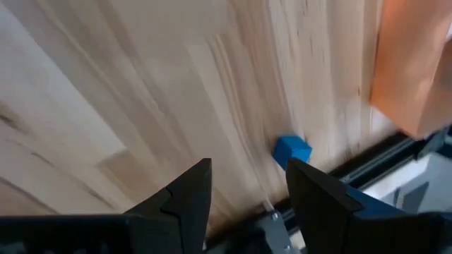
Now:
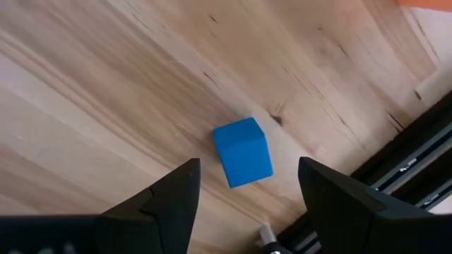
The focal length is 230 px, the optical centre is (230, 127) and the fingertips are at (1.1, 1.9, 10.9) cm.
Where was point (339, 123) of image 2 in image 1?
[327, 150]
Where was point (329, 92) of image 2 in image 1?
[331, 135]
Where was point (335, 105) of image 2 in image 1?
[329, 143]
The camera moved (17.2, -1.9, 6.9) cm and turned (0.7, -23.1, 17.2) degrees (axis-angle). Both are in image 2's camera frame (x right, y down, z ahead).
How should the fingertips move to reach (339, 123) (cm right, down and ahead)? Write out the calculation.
Match in image 1: (327, 150)
Lens distortion: small
With the camera's turn undone = (327, 150) rotated by (-0.7, 23.1, -17.2) degrees = (471, 104)
Shift in x = 471 − 339 = 132 px
Pixels from centre = 471 − 230 = 241 px
Depth = (focal length × move right − pixels from centre × move ahead) / shift = (230 × 17.2 − 241 × 6.9) / 132 = (3956 − 1662.9) / 132 = 2293.1 / 132 = 17.4 cm
Right of the camera = (x − centre x) × depth / focal length = (339 − 230) × 17.4 / 230 = 8.2 cm
Down from the camera = (y − centre y) × depth / focal length = (123 − 127) × 17.4 / 230 = -0.3 cm
Offset = (right, down, depth) − fingertips = (8.2, -0.3, 17.4) − (1.1, 1.9, 10.9) = (7.1, -2.2, 6.5) cm
Would the fingertips close on that exact spot? no
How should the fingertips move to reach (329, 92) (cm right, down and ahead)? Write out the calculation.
Match in image 1: (331, 135)
Lens distortion: small
With the camera's turn undone = (331, 135) rotated by (-0.7, 23.1, -17.2) degrees = (470, 83)
Shift in x = 470 − 329 = 141 px
Pixels from centre = 470 − 230 = 240 px
Depth = (focal length × move right − pixels from centre × move ahead) / shift = (230 × 17.2 − 240 × 6.9) / 141 = (3956 − 1656) / 141 = 2300 / 141 = 16.3 cm
Right of the camera = (x − centre x) × depth / focal length = (329 − 230) × 16.3 / 230 = 7.0 cm
Down from the camera = (y − centre y) × depth / focal length = (92 − 127) × 16.3 / 230 = -2.5 cm
Offset = (right, down, depth) − fingertips = (7.0, -2.5, 16.3) − (1.1, 1.9, 10.9) = (5.9, -4.4, 5.4) cm
Would the fingertips close on that exact spot? no
